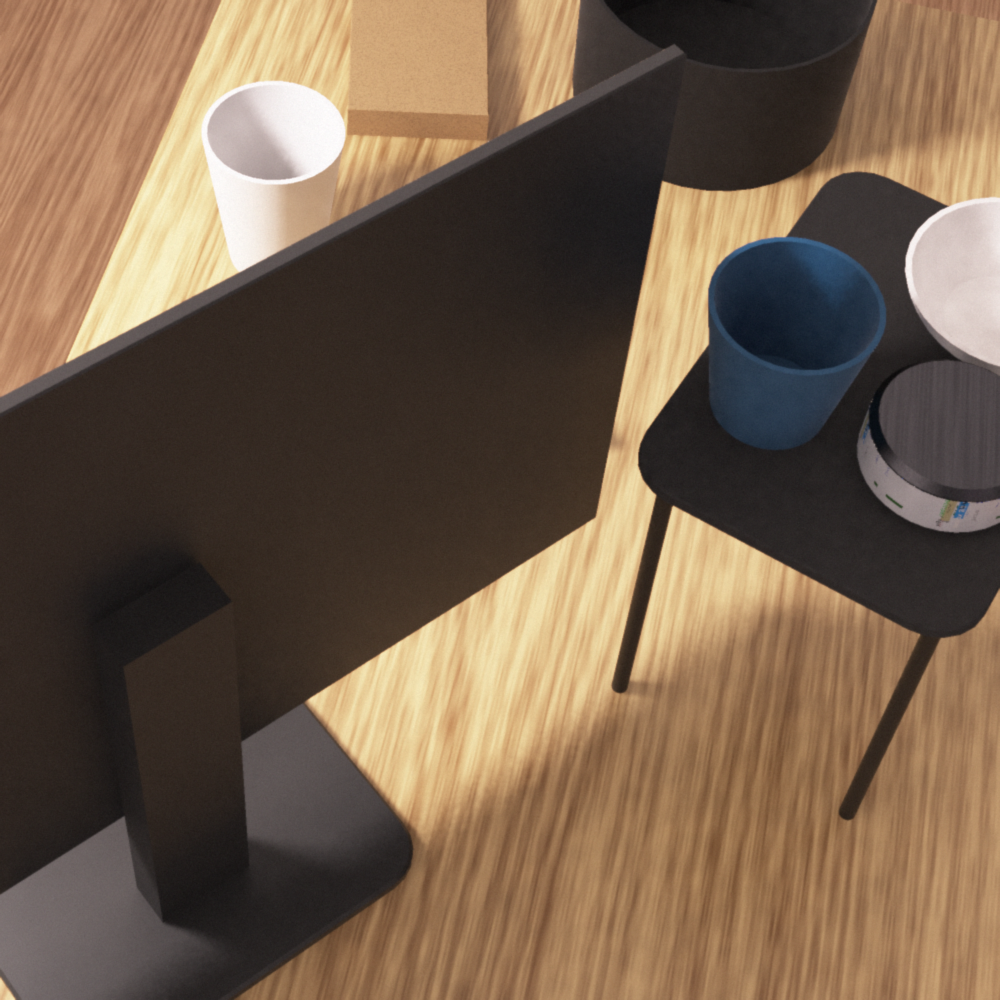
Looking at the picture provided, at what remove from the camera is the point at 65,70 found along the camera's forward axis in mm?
2730

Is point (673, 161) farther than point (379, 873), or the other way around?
point (673, 161)

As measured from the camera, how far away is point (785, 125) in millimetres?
1392

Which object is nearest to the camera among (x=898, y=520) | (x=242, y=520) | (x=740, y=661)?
(x=242, y=520)

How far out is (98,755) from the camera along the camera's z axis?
3.185 feet

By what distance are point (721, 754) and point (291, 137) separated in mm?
487

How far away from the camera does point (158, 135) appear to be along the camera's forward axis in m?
2.68

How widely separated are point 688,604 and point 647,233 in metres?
0.34

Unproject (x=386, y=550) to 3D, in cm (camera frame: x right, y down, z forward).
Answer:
(-5.6, 2.5, 101.6)

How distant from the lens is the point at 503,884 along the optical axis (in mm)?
1129

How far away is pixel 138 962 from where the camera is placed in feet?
3.54

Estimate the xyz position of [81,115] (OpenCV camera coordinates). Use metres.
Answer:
(-0.544, -0.500, 2.686)

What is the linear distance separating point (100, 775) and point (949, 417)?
44.1 cm

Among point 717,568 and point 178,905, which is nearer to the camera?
point 178,905

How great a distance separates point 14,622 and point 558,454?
0.33 meters

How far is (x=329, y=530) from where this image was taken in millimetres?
963

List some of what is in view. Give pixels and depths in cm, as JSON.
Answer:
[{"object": "can", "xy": [935, 445], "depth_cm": 98.2}]

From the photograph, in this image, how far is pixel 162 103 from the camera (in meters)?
2.71
